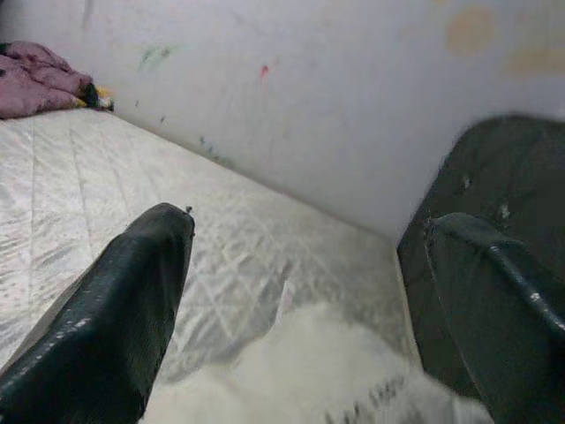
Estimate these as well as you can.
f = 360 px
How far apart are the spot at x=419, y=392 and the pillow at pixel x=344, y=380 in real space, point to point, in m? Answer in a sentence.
From the spot at x=419, y=392 to the pillow at pixel x=344, y=380 it is 0.094 meters.
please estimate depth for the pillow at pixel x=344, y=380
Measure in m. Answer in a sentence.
Looking through the camera, the pillow at pixel x=344, y=380 is about 0.428 meters away.
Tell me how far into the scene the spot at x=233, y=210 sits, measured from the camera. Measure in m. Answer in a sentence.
In this image, the depth of the spot at x=233, y=210 is roughly 1.063 meters.
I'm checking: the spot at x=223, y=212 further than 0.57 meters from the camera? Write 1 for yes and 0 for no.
1
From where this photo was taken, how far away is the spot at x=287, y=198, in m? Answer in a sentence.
The estimated depth of the spot at x=287, y=198 from the camera is 1.313 meters.
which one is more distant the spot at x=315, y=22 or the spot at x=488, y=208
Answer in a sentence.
In terms of distance to the camera, between the spot at x=315, y=22 and the spot at x=488, y=208 the larger belongs to the spot at x=315, y=22.
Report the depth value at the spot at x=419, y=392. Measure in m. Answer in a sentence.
The image puts the spot at x=419, y=392 at a depth of 0.434 meters.
